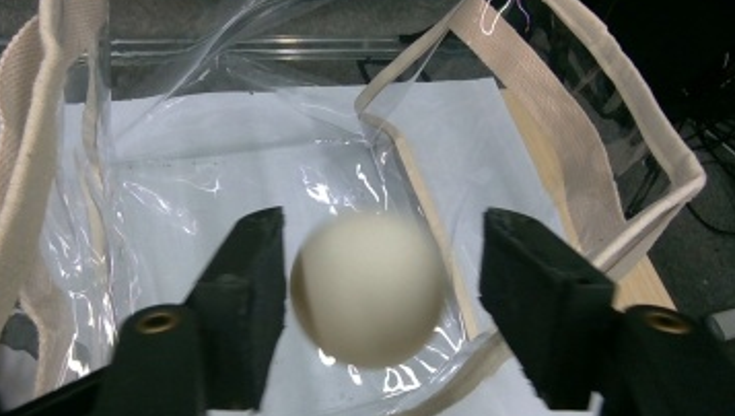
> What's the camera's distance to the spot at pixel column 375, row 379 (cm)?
29.8 centimetres
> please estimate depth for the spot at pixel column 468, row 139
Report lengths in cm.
41.6 centimetres
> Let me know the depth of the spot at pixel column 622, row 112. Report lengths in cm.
21.7 centimetres
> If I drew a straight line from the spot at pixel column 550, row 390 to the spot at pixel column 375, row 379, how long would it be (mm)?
238 millimetres
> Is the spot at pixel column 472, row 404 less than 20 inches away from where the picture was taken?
Yes
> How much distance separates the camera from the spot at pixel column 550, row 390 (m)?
0.077 metres
